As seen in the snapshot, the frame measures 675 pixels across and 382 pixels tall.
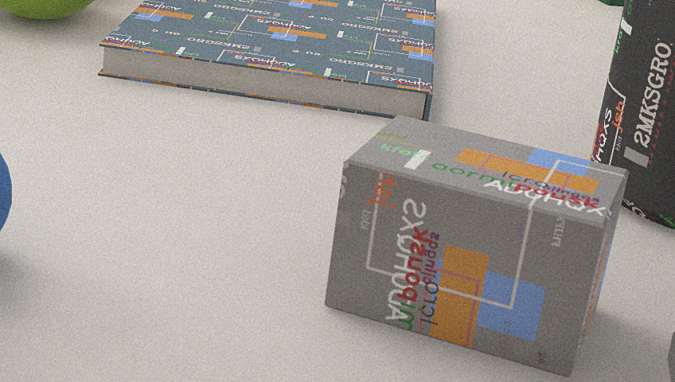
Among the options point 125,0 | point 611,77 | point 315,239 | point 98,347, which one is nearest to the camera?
point 98,347

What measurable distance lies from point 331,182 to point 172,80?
0.108m

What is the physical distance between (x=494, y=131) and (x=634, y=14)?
0.304ft

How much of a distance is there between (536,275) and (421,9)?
1.059 ft

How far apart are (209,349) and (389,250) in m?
0.054

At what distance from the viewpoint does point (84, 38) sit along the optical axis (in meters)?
0.526

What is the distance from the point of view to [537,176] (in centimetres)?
31.2

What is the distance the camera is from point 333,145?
0.441 meters

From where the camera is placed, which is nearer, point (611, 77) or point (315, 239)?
point (315, 239)

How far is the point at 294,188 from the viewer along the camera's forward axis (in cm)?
39.8

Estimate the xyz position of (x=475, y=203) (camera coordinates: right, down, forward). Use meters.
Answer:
(0.035, 0.003, 0.297)

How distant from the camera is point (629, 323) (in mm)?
337

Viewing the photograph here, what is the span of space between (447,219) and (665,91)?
0.127 metres

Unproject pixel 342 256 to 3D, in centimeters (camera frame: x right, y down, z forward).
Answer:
(0.1, 1.8, 31.6)

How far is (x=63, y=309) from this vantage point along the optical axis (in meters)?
0.305

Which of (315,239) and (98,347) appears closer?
(98,347)

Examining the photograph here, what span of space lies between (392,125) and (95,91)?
17.0cm

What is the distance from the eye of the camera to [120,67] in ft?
1.579

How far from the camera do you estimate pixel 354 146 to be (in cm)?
44.2

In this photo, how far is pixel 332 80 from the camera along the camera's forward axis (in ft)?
1.560

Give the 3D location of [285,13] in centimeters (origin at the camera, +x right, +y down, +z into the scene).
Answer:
(-2.5, -8.4, 55.7)

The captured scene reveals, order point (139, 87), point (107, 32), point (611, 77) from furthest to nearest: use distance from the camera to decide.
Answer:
point (107, 32), point (139, 87), point (611, 77)
